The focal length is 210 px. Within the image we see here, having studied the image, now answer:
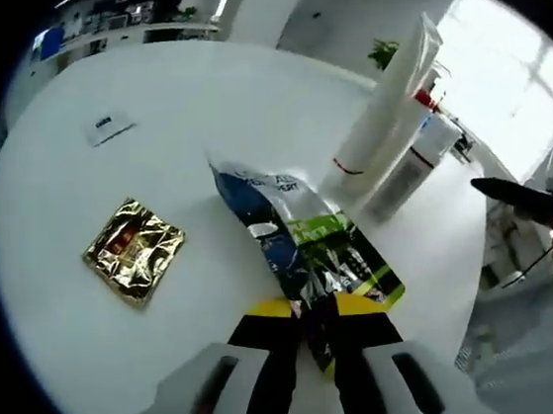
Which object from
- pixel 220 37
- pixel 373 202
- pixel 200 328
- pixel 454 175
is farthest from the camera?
pixel 220 37

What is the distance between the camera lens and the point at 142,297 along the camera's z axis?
3.82 inches

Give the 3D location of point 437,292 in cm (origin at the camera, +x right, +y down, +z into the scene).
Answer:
(15.7, 8.9, 15.0)

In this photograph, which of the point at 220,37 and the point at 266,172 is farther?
the point at 220,37

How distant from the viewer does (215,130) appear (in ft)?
0.722

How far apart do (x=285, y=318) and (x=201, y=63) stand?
1.773ft

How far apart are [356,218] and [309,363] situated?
0.135 metres

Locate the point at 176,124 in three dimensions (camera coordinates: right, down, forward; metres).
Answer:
(-0.119, -0.093, 0.210)

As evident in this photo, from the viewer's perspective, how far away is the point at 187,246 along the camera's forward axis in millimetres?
128

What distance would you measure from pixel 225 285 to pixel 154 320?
0.051 meters

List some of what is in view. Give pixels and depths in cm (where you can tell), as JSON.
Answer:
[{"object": "blue-and-green sachet", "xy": [303, 249]}, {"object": "gold packet", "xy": [135, 249], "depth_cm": 11.4}]

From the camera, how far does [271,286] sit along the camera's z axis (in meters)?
0.126

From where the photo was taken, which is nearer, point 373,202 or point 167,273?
point 167,273

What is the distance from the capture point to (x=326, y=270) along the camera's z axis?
137mm

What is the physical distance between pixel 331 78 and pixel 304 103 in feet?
1.439

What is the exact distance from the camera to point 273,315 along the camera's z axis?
0.088 metres

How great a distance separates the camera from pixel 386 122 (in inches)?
5.38

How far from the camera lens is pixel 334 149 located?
26.5cm
